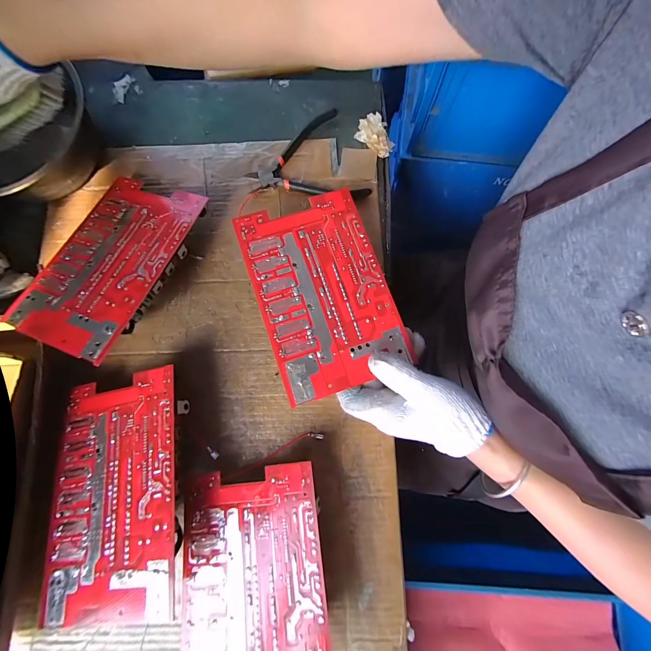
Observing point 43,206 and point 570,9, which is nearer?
point 570,9

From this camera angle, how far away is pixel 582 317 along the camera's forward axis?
0.545ft

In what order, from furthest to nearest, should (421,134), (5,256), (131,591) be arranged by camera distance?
(421,134), (5,256), (131,591)

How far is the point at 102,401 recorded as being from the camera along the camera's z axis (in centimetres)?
27.7

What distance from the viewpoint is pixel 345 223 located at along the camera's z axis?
0.297 meters

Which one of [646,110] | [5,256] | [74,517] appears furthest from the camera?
[5,256]

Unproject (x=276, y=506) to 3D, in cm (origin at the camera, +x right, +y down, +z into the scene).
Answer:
(-4.4, 16.2, 25.2)

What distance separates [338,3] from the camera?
0.584ft

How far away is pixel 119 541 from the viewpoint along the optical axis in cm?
23.6

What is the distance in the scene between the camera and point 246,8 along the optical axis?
0.189 m

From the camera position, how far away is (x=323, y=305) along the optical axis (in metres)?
0.278

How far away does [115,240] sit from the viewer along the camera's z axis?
0.981 ft

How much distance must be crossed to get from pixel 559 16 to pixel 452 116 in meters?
0.378

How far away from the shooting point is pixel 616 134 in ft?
0.481

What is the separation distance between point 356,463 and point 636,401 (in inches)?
8.72

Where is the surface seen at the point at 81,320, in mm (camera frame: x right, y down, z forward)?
(-229, -5, 264)

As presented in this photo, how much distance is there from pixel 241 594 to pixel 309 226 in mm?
339

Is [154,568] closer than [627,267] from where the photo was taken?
No

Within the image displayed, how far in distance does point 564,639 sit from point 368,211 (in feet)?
2.935

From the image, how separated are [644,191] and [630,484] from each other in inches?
6.01

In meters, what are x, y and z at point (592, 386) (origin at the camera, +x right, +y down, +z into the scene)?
(0.159, 0.036, 0.167)

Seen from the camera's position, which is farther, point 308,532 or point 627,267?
point 308,532

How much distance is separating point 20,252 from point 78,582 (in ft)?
1.177
